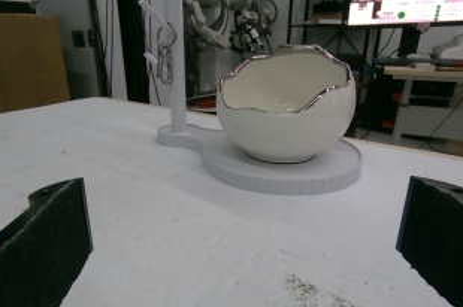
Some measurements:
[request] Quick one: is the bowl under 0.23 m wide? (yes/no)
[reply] yes
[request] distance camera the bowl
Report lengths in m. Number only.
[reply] 0.366
